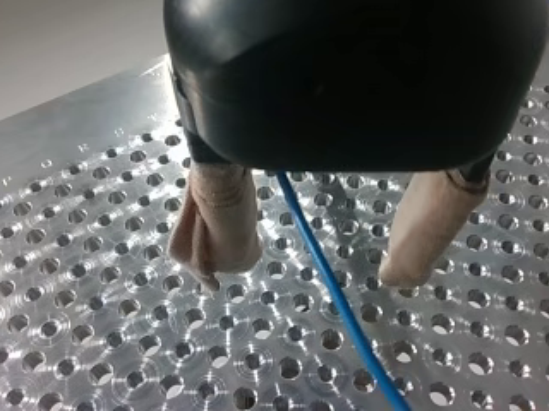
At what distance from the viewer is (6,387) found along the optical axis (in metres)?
0.202

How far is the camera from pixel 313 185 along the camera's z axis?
25.6cm

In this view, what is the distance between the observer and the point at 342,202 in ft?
0.815

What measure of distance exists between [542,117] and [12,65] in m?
0.314

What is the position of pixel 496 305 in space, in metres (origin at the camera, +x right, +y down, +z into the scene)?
(0.091, 0.041, 0.209)

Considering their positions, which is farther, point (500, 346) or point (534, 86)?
point (534, 86)

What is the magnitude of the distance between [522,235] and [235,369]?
0.455 ft

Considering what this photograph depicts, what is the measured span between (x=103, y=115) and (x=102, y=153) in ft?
0.097

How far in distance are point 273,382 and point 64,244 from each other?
0.120 meters

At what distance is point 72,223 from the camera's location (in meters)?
0.251

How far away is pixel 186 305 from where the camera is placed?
0.719ft

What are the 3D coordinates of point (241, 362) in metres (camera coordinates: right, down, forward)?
(-0.013, 0.061, 0.202)

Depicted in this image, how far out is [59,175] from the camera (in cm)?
27.1

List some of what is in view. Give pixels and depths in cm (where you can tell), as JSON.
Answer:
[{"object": "blue cable", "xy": [337, 286]}, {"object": "perforated counter", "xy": [57, 283], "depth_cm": 23.1}]

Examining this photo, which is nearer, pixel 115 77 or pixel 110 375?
pixel 110 375

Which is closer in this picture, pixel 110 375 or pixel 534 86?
pixel 110 375

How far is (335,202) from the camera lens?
0.249 metres

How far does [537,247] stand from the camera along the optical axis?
22.7 centimetres
